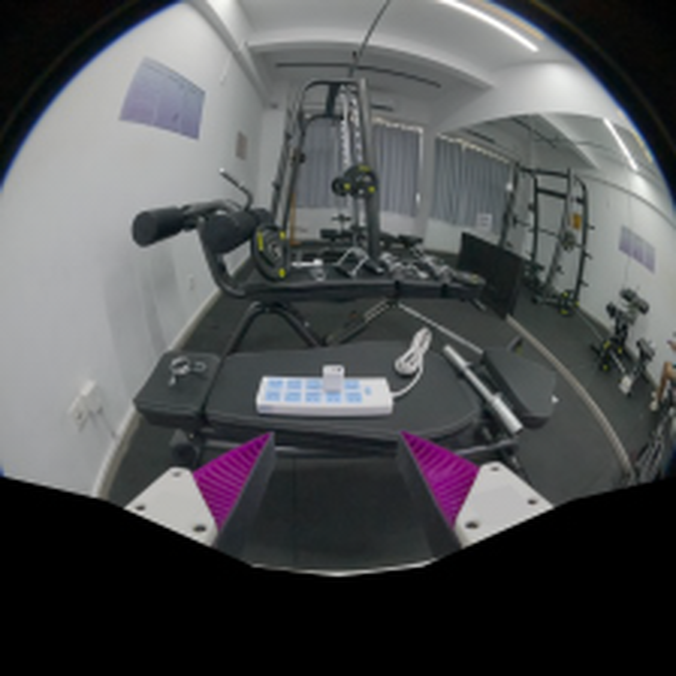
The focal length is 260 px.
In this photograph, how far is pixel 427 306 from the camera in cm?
245.2

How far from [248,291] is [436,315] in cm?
175.9

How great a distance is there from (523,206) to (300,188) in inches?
169.47

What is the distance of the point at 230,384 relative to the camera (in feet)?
2.049

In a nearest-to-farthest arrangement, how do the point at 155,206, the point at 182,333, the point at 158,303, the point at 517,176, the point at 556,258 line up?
the point at 155,206 → the point at 158,303 → the point at 182,333 → the point at 556,258 → the point at 517,176

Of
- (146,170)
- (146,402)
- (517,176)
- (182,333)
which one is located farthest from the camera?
(517,176)

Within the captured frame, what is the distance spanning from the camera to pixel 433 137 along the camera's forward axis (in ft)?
11.354

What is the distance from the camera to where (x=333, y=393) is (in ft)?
1.908

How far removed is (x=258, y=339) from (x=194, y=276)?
0.732 meters

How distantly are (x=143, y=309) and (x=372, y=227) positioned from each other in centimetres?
199.3

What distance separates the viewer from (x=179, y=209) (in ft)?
2.958

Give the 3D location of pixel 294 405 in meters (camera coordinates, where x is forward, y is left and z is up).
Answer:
(0.546, 0.094, -0.147)

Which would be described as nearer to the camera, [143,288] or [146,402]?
[146,402]

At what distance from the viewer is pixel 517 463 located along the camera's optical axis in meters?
0.883

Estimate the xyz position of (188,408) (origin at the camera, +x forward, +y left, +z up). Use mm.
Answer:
(534, 353, -170)

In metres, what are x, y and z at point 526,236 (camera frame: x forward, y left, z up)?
(4.190, -3.967, 2.111)

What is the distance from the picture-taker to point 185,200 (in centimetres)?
141.0

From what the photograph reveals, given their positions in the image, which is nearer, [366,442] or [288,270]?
[366,442]

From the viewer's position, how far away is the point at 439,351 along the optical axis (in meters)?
1.770

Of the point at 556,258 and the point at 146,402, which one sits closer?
the point at 146,402

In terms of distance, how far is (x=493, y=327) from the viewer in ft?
7.088

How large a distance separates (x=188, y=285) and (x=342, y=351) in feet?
4.965

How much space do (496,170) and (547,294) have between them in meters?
3.002
